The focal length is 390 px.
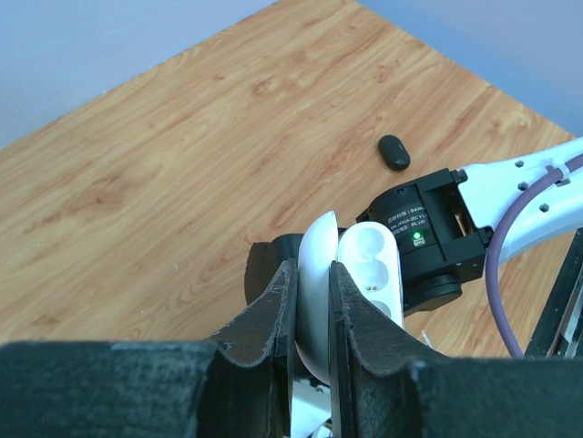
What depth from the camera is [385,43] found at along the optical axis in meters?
0.791

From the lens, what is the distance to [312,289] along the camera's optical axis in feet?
0.440

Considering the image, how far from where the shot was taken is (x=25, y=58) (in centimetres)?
50.6

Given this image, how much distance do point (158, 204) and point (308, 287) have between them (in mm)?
443

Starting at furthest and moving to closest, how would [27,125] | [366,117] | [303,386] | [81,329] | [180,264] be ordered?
[366,117] > [27,125] > [180,264] > [81,329] > [303,386]

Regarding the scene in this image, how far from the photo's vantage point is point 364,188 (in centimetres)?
59.5

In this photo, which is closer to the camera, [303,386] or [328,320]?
[328,320]

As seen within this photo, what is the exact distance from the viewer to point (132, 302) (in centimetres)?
46.6

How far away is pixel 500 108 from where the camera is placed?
0.738 m

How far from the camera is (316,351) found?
128mm

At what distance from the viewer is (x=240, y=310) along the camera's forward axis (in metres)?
0.476

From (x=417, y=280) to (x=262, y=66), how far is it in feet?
1.858

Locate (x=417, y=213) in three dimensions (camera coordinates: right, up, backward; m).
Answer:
(0.085, 0.004, -0.260)

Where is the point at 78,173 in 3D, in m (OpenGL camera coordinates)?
(-0.284, 0.060, -0.546)

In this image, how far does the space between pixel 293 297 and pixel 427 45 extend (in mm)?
848

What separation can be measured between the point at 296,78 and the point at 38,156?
0.415 m

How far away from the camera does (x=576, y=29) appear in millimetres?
655

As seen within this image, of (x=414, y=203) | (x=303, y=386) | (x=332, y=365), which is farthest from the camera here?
(x=303, y=386)

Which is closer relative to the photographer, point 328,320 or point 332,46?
point 328,320

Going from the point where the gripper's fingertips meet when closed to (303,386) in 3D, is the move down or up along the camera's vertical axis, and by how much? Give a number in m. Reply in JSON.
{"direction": "down", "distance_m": 0.112}

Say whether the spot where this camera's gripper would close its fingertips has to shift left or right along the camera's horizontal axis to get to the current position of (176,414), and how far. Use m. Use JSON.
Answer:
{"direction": "left", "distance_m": 0.018}

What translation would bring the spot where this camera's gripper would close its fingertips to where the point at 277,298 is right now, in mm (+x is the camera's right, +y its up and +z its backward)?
(-12, -2, 46)

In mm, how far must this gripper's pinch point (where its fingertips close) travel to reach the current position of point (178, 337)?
352

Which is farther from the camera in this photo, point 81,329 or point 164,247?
point 164,247

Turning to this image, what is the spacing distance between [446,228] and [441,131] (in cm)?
48.8

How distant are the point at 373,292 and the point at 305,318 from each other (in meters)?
0.029

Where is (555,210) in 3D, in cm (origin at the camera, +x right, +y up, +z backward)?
(16.3, 0.5, -23.1)
